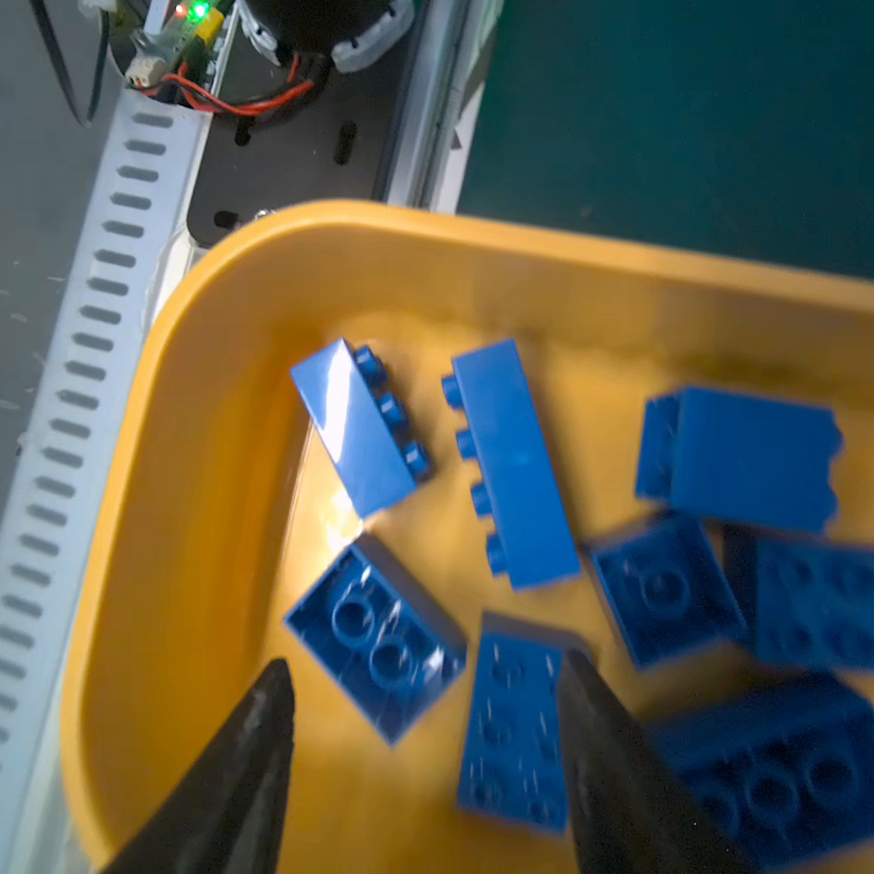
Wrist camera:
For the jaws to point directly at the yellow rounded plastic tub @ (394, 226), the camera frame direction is up.
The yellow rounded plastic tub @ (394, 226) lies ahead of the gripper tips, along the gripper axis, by 5.6 centimetres.
